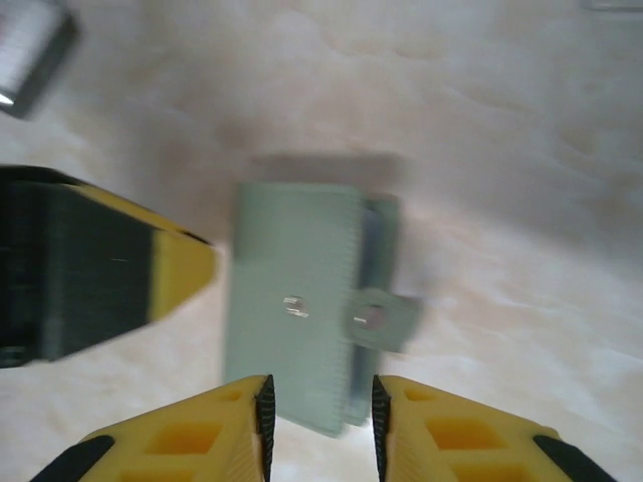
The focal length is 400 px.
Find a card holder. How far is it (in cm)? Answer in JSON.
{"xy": [315, 315], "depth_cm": 16.4}
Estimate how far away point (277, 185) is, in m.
0.173
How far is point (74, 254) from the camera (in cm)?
12.8
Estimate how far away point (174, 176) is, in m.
0.226
